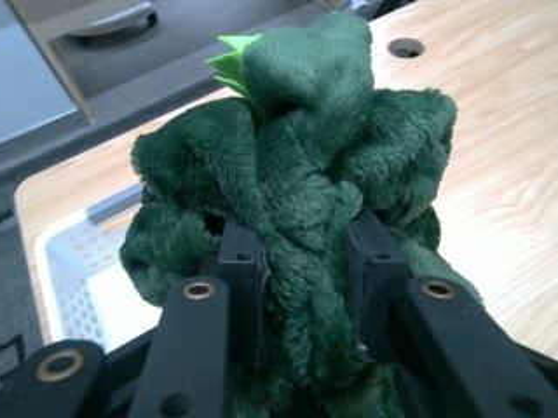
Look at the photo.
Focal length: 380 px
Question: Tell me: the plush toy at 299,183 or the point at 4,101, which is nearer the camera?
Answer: The plush toy at 299,183

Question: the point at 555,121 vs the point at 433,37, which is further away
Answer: The point at 433,37

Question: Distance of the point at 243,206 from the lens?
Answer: 8.7 centimetres

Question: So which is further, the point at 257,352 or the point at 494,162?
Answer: The point at 494,162

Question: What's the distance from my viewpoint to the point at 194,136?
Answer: 9.6 centimetres

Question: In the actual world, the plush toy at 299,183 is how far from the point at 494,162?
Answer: 39.5 centimetres

